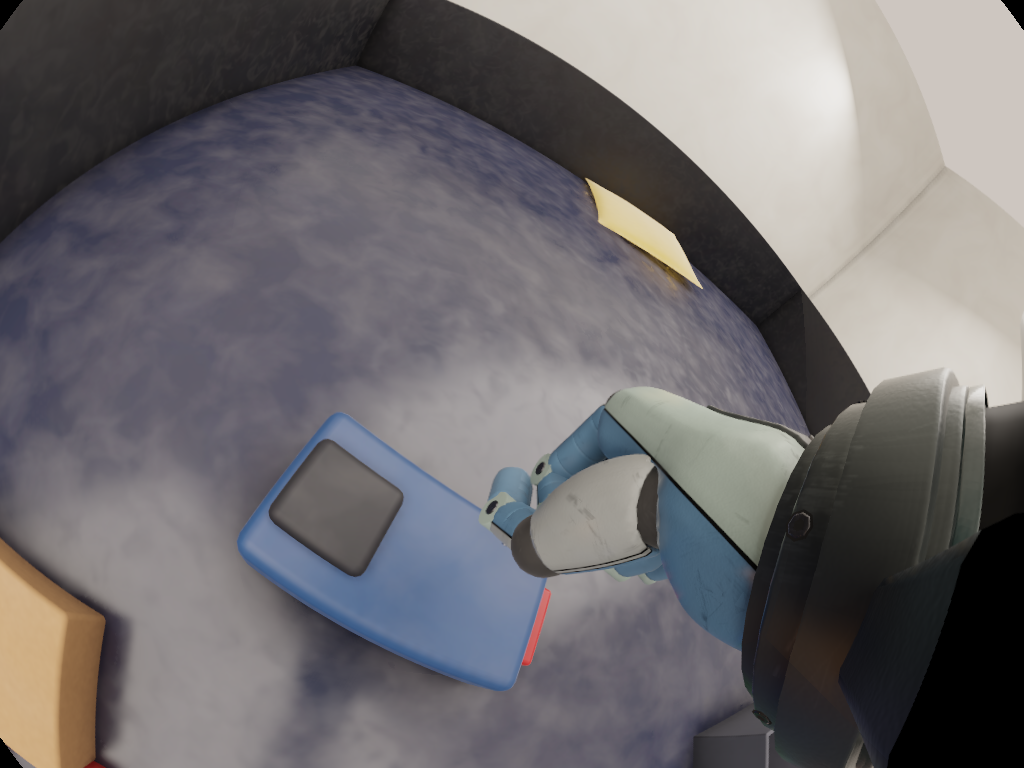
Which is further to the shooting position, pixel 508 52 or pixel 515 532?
pixel 508 52

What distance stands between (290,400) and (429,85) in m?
0.99

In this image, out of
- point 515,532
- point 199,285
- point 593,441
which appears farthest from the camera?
point 199,285

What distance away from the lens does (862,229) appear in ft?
5.47

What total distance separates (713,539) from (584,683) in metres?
0.24

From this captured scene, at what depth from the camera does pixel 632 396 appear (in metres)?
0.10

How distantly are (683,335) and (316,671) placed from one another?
0.73m

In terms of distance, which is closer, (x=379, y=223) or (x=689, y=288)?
(x=379, y=223)

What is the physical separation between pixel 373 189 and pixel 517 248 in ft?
0.67

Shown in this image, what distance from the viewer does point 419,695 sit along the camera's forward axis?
15.1cm

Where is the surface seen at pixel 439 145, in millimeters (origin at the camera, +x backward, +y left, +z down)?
(-577, 131, -432)

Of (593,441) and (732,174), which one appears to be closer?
(593,441)

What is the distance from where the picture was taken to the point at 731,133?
4.732 ft

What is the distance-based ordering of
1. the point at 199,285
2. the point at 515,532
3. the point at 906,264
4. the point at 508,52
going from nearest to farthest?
the point at 515,532 → the point at 199,285 → the point at 508,52 → the point at 906,264

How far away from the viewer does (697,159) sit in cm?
159.8

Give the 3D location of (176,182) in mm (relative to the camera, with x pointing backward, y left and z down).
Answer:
(-228, 336, -202)

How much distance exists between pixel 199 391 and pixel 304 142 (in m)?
0.39

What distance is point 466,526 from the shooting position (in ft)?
0.59

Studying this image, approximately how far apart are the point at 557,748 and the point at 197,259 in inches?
17.36

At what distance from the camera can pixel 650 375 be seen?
1.607 ft

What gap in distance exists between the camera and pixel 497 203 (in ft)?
1.78

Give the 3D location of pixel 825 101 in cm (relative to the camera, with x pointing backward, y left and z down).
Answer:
(-112.6, -175.2, -157.9)

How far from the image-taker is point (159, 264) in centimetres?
18.9
